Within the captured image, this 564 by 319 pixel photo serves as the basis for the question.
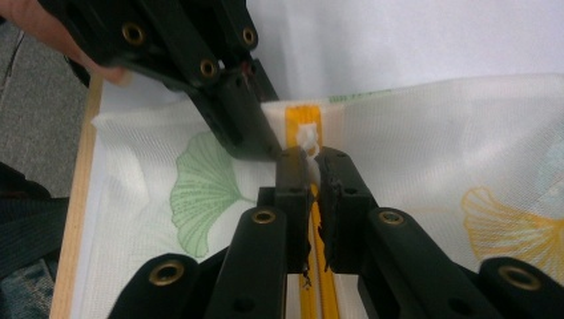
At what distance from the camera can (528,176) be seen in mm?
126

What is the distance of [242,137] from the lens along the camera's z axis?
0.363ft

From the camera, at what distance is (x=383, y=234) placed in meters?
0.063

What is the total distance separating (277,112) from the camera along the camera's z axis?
0.102 m

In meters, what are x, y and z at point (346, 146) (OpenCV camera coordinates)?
(0.026, -0.005, 0.114)

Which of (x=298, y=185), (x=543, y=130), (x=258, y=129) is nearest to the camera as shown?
(x=298, y=185)

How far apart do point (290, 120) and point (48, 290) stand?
0.713 ft

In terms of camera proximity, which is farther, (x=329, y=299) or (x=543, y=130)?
(x=543, y=130)

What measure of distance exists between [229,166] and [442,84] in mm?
108

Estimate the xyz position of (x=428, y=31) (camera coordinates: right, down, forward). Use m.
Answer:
(0.083, -0.072, 0.160)

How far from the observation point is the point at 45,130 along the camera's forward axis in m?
0.835

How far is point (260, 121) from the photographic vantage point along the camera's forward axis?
0.105 metres

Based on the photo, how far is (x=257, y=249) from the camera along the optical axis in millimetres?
58

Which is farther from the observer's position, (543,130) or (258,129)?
(543,130)

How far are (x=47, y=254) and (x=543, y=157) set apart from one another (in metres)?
0.333

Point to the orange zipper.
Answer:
(319, 265)

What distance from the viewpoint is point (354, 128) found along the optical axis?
11.6 cm

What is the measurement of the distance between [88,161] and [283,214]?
10.8 cm
